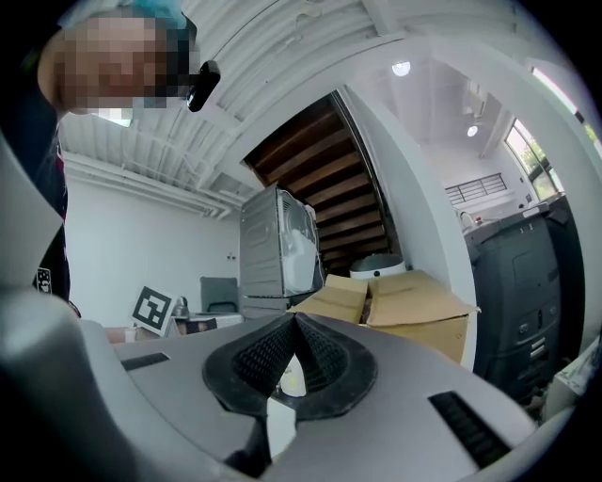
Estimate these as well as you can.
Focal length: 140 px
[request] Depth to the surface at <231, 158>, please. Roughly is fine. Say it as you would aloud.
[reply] one hundred forty-two centimetres
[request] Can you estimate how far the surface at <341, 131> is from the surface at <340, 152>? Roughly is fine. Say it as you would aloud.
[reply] twenty-two centimetres
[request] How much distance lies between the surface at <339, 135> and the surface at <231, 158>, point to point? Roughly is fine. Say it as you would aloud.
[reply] one hundred twenty-one centimetres
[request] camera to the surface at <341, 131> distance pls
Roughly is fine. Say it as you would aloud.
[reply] one hundred twenty-four centimetres
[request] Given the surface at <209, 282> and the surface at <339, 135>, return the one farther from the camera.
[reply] the surface at <209, 282>
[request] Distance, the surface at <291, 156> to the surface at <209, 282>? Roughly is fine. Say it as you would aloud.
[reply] two hundred eleven centimetres
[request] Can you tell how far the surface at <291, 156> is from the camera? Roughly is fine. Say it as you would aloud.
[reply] one hundred fifty-seven centimetres
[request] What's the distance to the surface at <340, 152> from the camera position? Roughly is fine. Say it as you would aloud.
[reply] one hundred forty centimetres
